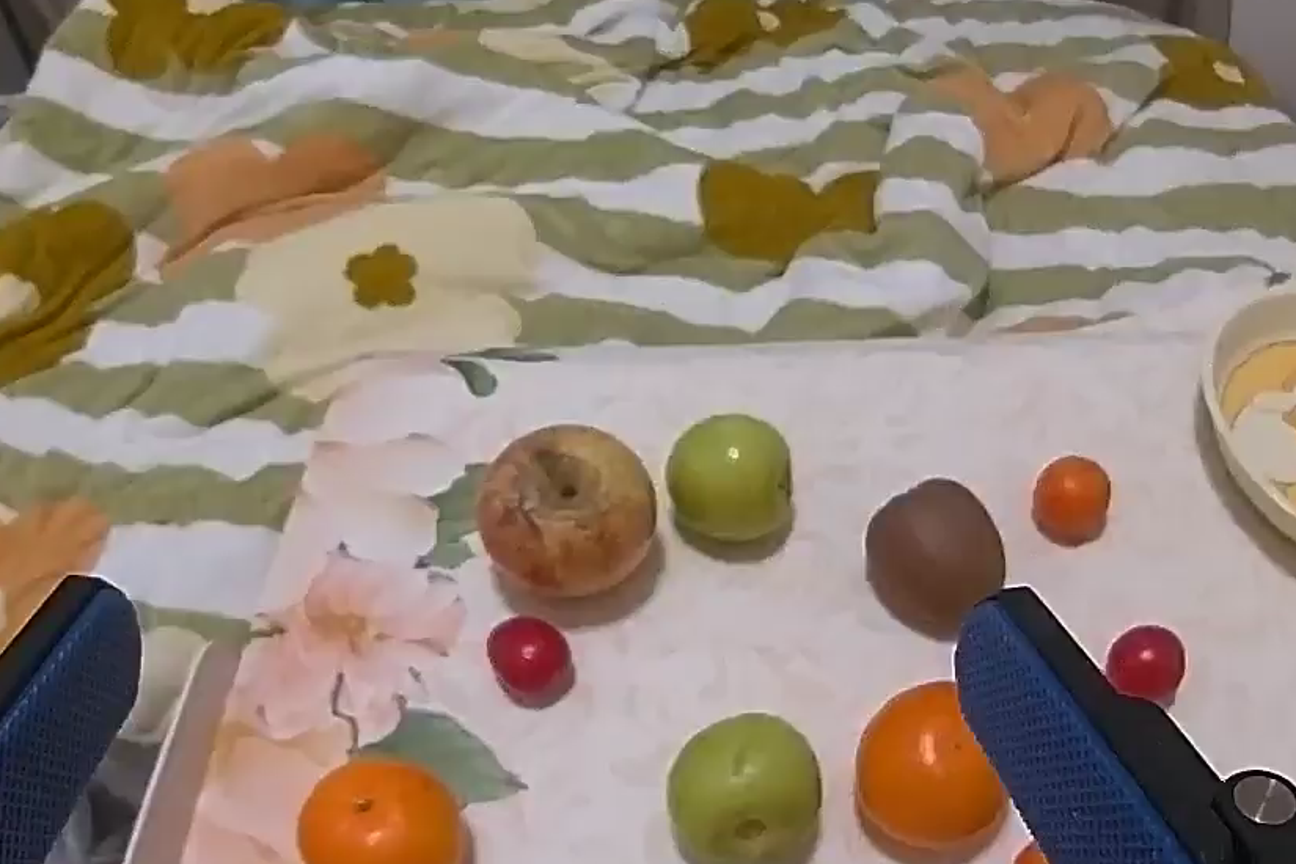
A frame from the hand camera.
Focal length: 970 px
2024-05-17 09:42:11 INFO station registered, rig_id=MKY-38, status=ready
> How broad is the green apple @ (729, 478) in cm?
5.2
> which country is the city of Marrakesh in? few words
Morocco, in North Africa
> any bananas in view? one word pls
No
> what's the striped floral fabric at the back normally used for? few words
Covering a bed
> The red plum @ (530, 658) is how far from the camera in cm?
35.4
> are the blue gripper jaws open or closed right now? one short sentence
The gripper jaws are open.
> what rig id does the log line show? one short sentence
The rig id is MKY-38.
> What's the distance from my viewpoint to the kiwi @ (933, 553) in cm?
34.9
